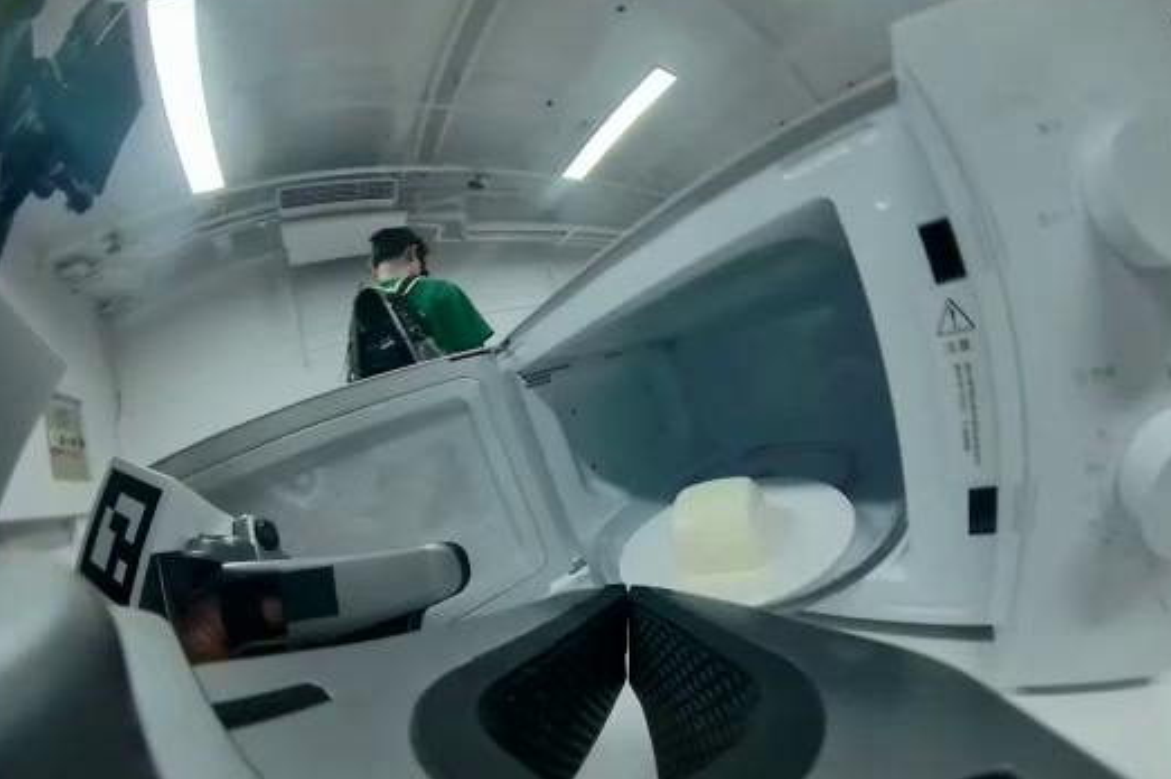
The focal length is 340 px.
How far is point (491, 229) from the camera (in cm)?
293.5
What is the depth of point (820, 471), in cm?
28.4
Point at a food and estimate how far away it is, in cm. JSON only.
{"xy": [722, 531], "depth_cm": 18.3}
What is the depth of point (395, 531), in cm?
24.3
